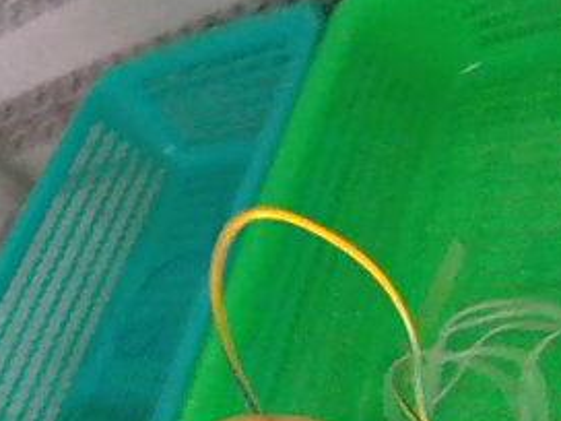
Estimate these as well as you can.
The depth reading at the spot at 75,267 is 65.3 centimeters.
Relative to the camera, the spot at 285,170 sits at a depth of 47.3 centimeters.
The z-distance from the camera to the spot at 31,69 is 76.2 centimeters.
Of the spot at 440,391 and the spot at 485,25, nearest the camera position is the spot at 440,391.
